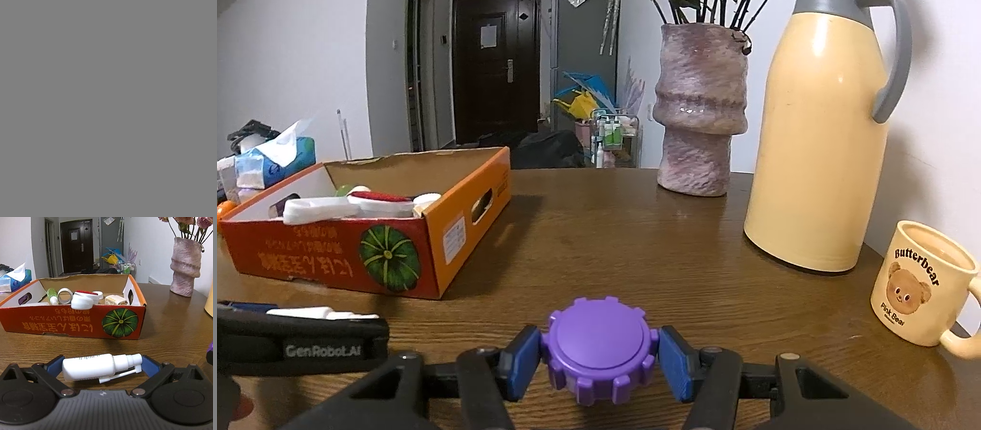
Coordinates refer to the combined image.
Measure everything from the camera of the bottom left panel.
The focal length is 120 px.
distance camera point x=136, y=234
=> around 61.2 inches
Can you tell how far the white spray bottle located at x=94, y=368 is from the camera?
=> around 4.9 inches
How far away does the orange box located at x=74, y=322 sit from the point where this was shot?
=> around 8.0 inches
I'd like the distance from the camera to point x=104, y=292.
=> around 15.8 inches
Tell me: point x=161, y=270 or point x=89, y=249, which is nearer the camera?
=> point x=161, y=270
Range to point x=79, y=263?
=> around 161.4 inches
